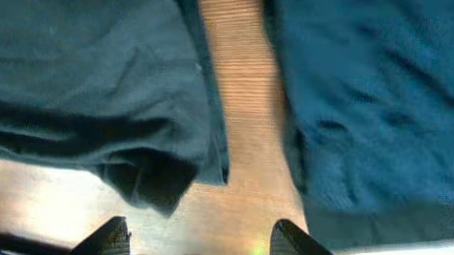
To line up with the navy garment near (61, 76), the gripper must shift left.
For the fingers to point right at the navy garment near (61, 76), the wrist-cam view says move up.
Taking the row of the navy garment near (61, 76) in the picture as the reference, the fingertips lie below it.
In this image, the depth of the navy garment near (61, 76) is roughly 205 mm.
